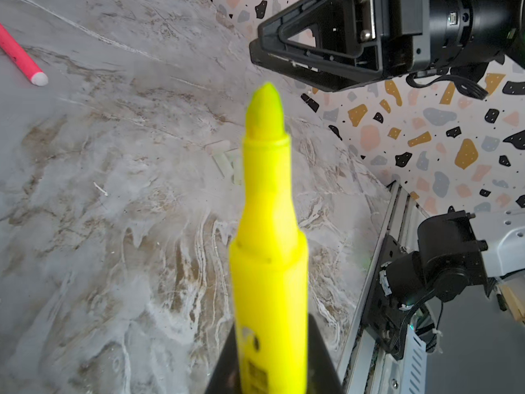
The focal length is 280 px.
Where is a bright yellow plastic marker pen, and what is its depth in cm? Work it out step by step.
Pixel: (277, 364)
Opposite edges: (230, 245), (307, 245)
Apparent span = 307 - 230 = 77 px
Physical span ≈ 1.5 cm
Depth = focal length × physical span / apparent span = 280 × 1.5 / 77 = 5.5 cm
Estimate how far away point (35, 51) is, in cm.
32.6
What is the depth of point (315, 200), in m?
0.466
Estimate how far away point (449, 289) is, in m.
0.364
